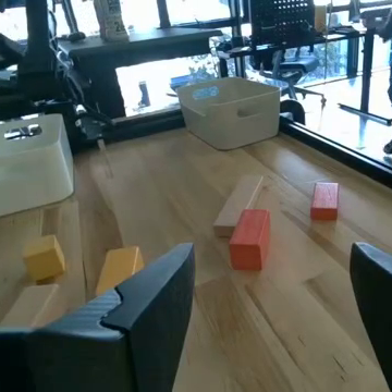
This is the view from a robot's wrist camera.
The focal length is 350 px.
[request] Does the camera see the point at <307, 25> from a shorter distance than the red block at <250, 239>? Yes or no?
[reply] No.
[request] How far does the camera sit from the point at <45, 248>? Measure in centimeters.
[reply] 36.4 centimeters.
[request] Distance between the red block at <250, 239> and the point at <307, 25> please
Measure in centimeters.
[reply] 276.0 centimeters.
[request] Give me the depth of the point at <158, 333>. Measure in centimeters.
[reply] 7.5 centimeters.
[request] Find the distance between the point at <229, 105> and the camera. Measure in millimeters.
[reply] 561 millimeters.
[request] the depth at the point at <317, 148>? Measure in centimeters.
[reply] 55.6 centimeters.
